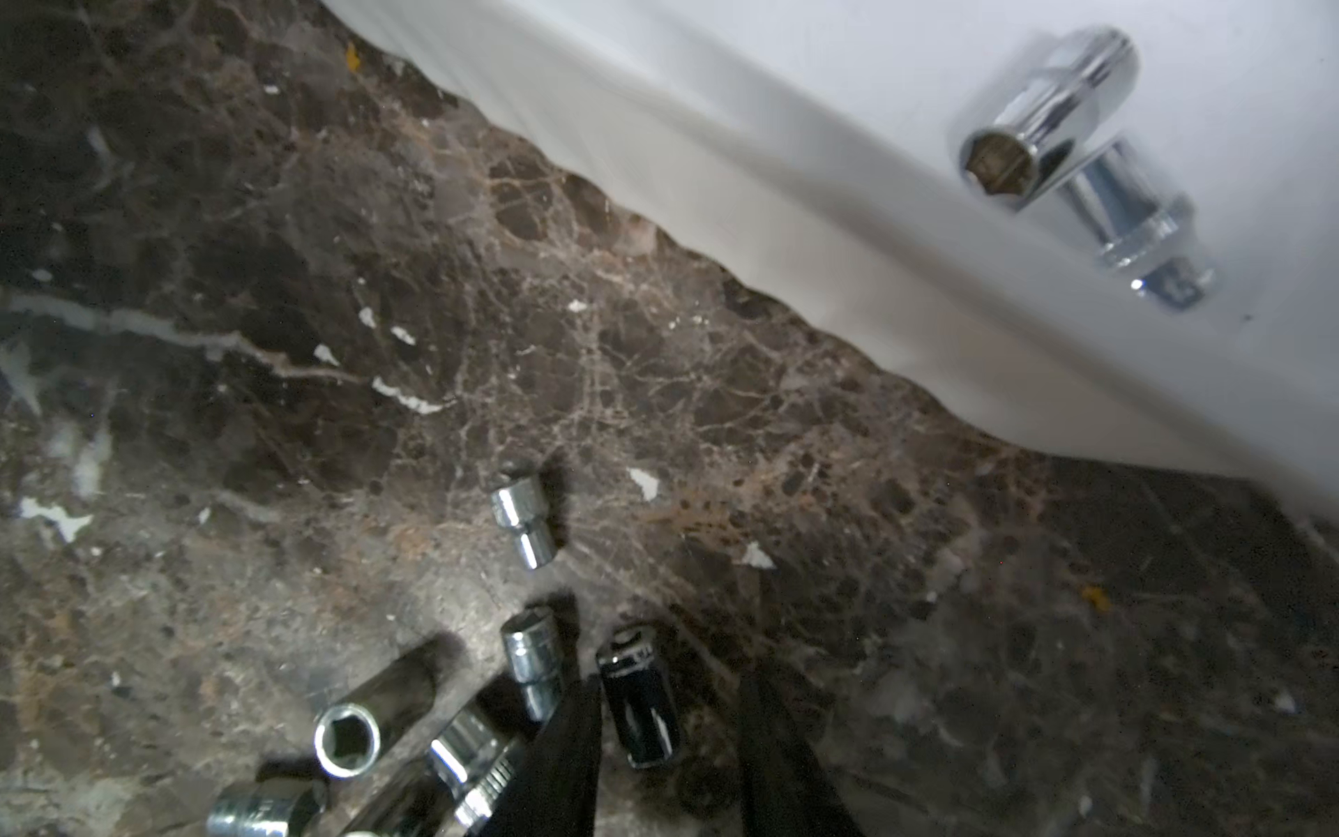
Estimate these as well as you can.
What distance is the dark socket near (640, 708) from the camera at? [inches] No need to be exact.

4 inches

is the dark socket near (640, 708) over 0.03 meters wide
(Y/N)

N

